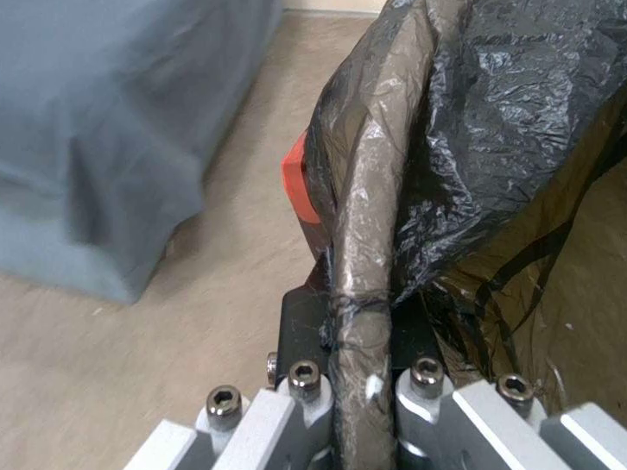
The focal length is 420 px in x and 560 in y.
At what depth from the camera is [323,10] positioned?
1158 millimetres

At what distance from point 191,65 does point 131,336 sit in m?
0.321

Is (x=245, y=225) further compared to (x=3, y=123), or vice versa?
(x=245, y=225)

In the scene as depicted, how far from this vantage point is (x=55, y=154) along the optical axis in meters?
0.458

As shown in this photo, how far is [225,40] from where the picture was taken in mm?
720

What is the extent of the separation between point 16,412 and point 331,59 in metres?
0.816

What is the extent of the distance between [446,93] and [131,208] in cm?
48.9

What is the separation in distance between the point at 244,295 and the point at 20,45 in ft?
1.256

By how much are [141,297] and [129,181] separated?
219mm

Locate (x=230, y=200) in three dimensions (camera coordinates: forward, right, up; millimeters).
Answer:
(790, -156, 48)

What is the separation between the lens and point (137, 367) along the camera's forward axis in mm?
613

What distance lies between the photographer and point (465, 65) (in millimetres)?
123

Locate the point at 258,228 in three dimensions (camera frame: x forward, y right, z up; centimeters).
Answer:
(74.5, -9.7, 0.9)

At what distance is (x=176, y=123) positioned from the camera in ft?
1.955

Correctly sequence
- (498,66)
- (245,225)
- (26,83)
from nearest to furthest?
1. (498,66)
2. (26,83)
3. (245,225)

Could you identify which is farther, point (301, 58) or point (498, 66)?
point (301, 58)

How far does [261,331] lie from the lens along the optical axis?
0.628 m

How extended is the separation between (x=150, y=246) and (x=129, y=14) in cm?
22.8

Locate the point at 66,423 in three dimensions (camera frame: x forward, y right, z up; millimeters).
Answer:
(573, -342, -196)

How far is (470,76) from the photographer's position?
0.402 feet

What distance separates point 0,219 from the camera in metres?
0.597

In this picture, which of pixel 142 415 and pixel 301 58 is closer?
pixel 142 415

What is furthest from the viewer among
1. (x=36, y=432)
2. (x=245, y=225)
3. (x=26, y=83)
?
(x=245, y=225)
